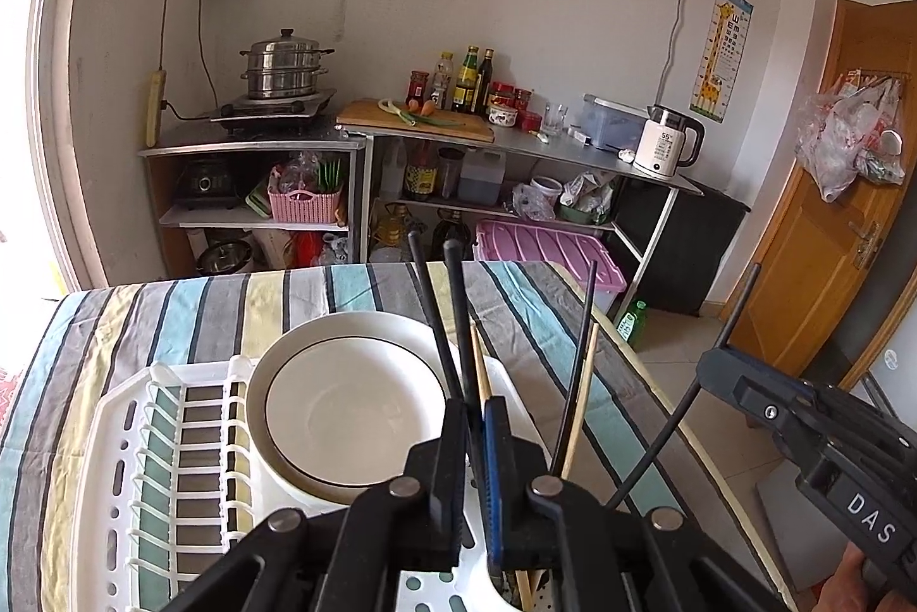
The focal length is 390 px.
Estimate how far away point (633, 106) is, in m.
1.264
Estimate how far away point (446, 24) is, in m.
1.038
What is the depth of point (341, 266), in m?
0.425
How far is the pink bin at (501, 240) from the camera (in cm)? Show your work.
Physical span ≈ 54.8 cm
Edges: (478, 224), (625, 285)
Apparent span = √((625 − 478)² + (285 − 224)²) = 159 px
Depth = focal length × physical span / apparent span = 390 × 54.8 / 159 = 134.4 cm
